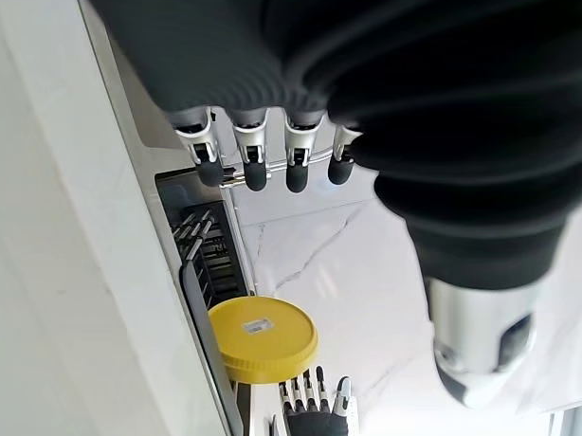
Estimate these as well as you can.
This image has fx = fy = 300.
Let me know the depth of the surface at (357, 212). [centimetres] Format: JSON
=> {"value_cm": 78.9}
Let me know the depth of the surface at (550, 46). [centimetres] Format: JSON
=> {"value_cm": 4.5}
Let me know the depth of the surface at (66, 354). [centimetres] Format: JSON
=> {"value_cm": 22.2}
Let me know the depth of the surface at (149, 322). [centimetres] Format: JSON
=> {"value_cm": 23.0}
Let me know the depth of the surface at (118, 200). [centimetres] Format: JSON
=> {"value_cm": 21.5}
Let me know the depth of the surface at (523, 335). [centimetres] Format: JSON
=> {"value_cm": 8.9}
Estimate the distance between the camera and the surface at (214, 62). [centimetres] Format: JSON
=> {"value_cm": 7.9}
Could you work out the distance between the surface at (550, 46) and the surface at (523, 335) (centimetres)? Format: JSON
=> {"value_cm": 8.4}
